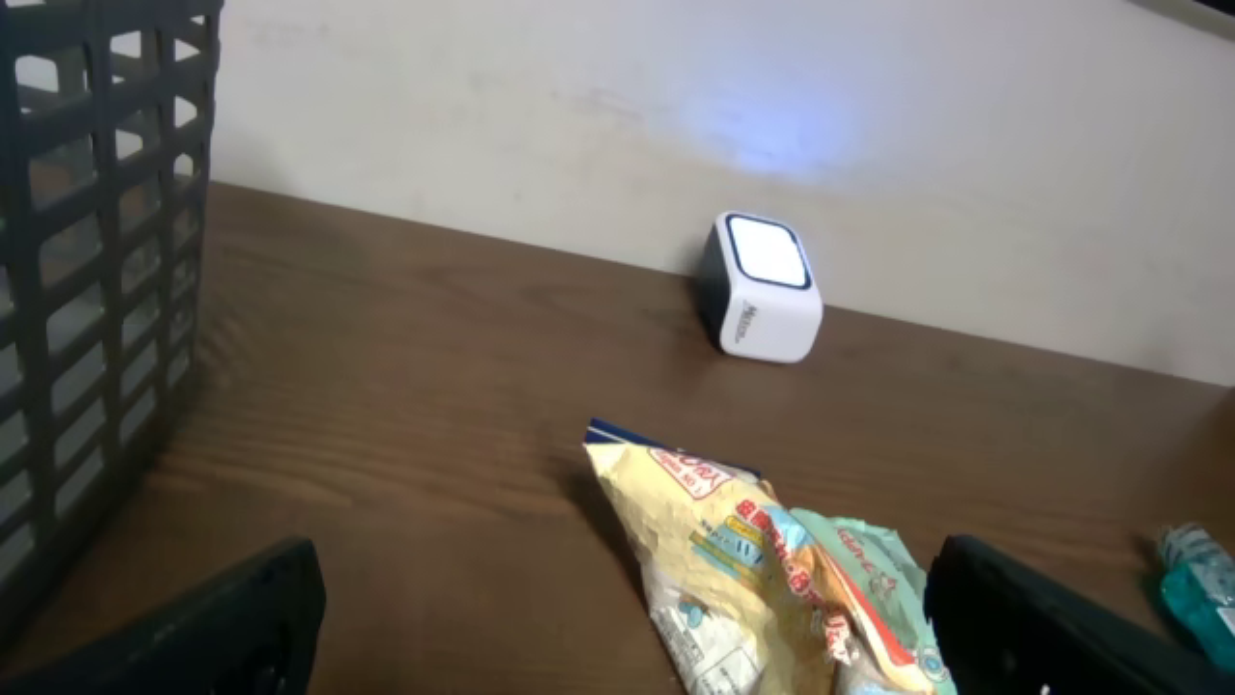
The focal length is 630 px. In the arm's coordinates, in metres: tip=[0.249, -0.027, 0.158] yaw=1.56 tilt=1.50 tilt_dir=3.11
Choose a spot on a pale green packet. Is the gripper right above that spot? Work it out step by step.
Pale green packet: pixel (863, 547)
Spot straight below the gripper: below the image
Offset right in the image ≈ 0.146 m
Offset up in the image ≈ 0.134 m
Image right, in the arm's axes = (cos(yaw), sin(yaw)) = (cos(1.56), sin(1.56)) = (0.011, 1.000)
Image up, in the arm's axes = (-sin(yaw), cos(yaw)) = (-1.000, 0.011)
Move = offset right × image right + offset up × image up = 0.146 × (0.011, 1.000) + 0.134 × (-1.000, 0.011) = (-0.132, 0.147) m
Goal = tip + move = (0.249, -0.027) + (-0.132, 0.147) = (0.117, 0.120) m
Length of the move = √((-0.132)² + 0.147²) = 0.198 m
Lined up (within 0.02 m)? 0.198 ≥ 0.02, so no
